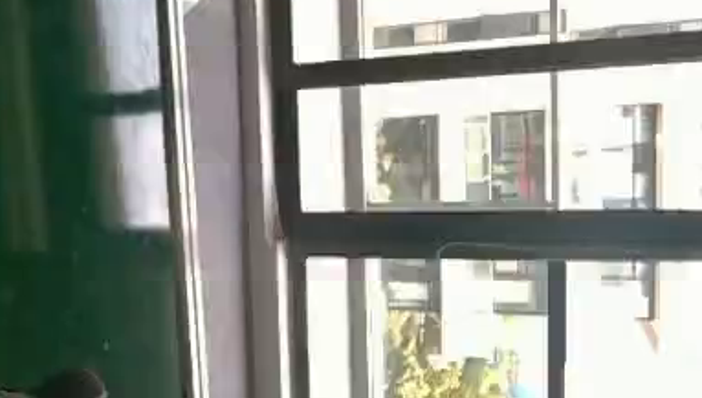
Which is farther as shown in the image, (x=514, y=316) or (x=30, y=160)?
(x=514, y=316)

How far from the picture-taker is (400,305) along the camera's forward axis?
283.1 cm

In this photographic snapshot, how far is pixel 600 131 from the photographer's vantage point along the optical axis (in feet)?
8.70

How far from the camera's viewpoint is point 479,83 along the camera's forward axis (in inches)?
107.87

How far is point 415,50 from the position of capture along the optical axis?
2.78m

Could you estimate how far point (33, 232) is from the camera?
58.3 cm

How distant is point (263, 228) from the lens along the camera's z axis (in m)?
2.59

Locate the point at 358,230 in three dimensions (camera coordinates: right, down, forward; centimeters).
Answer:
(1.4, 11.0, 280.6)

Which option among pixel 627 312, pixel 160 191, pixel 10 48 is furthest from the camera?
pixel 627 312

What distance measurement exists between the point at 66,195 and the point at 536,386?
2.33 meters

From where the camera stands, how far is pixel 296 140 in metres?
2.88

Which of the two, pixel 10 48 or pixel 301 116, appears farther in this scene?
pixel 301 116

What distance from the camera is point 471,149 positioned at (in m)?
2.75

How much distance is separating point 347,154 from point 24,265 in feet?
7.60

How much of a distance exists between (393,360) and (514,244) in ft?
1.89

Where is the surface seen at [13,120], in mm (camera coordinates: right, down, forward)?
(-249, -59, 556)

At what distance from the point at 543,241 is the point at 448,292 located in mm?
354

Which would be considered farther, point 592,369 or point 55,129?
point 592,369

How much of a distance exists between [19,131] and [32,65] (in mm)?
55

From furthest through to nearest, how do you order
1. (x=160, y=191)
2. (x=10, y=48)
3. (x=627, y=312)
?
(x=627, y=312) → (x=160, y=191) → (x=10, y=48)

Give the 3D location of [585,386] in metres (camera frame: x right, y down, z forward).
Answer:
(0.720, 0.592, 2.654)

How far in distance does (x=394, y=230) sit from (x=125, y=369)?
2089mm

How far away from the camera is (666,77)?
8.540ft
